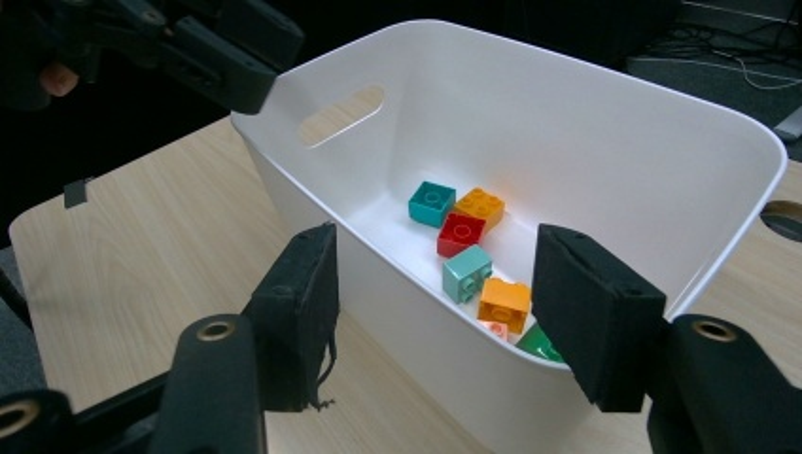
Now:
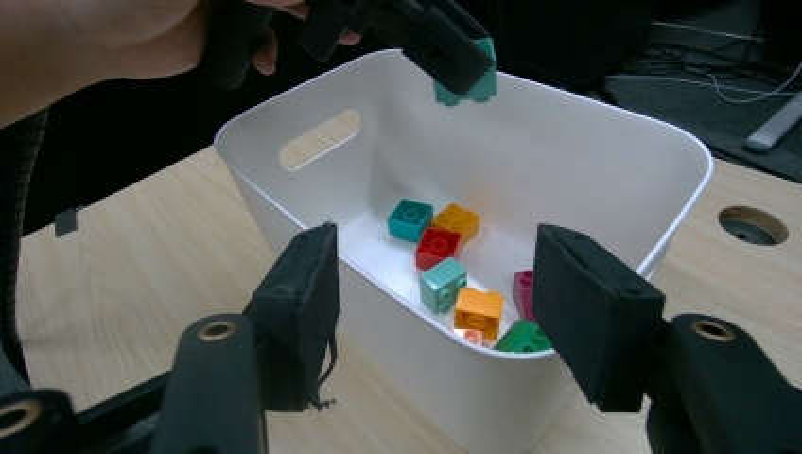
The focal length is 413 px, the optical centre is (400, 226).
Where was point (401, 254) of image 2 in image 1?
[422, 239]
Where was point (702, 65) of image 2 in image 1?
[731, 48]
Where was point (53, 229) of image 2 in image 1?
[62, 201]
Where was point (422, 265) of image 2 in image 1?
[444, 252]
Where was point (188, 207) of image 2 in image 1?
[199, 181]
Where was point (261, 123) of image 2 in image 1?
[281, 96]
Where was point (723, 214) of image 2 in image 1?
[764, 209]
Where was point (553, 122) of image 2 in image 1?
[596, 104]
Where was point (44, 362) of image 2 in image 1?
[54, 337]
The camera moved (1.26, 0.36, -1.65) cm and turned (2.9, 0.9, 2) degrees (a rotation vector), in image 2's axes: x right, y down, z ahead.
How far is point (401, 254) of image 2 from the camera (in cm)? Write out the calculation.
In image 1: (422, 239)
Lens distortion: small
Corrected for the turn = (422, 239) rotated by (-2.9, -0.9, -2) degrees = (416, 259)
Parallax in x = 416 − 401 = 15 px
Pixels from centre = 416 − 400 = 16 px
Depth = (focal length × move right − pixels from centre × move ahead) ÷ parallax = (413 × 1.26 − 16 × (-1.65)) ÷ 15 = (520.38 − (-26.4)) ÷ 15 = 546.78 ÷ 15 = 36.5 cm
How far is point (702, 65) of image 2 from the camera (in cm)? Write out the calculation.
In image 1: (731, 48)
Lens distortion: small
Corrected for the turn = (731, 48) rotated by (-2.9, -0.9, -2) degrees = (708, 63)
Parallax in x = 708 − 702 = 6 px, too small to triangulate
Estimated depth ≈ 181.5 cm
